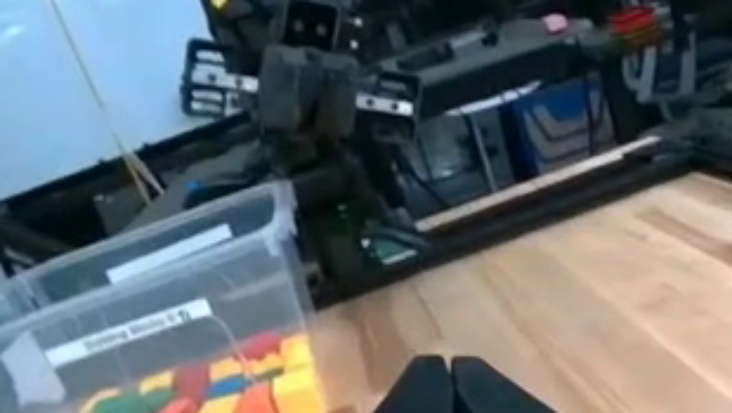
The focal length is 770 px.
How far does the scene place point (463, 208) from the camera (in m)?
0.940

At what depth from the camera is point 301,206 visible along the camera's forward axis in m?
0.742

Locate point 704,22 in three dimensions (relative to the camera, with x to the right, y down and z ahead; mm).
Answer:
(1083, -586, 2461)

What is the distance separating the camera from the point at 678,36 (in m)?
2.487

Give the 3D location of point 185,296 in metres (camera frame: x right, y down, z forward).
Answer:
(-0.118, 0.059, 0.505)

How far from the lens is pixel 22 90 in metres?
3.215

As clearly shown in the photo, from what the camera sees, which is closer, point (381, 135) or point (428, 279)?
point (381, 135)

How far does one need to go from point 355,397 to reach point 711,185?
0.410m

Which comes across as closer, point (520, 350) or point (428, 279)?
point (520, 350)

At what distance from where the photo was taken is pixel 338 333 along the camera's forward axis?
0.690 metres

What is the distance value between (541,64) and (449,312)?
574 millimetres

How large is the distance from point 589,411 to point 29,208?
3299 mm

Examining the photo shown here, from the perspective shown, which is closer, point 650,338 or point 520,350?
point 650,338

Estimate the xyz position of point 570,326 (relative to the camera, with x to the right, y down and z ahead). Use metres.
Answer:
(0.148, 0.087, 0.548)

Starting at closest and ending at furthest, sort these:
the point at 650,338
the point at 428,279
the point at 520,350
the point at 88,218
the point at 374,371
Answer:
the point at 650,338 < the point at 520,350 < the point at 374,371 < the point at 428,279 < the point at 88,218

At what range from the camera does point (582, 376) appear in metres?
0.478

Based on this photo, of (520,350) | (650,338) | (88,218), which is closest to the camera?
(650,338)

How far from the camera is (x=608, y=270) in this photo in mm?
621

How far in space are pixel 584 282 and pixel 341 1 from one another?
315 millimetres

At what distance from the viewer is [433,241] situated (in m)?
0.795

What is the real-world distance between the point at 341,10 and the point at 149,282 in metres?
0.267

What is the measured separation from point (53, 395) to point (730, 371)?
0.429 m

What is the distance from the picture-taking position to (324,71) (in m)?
0.549
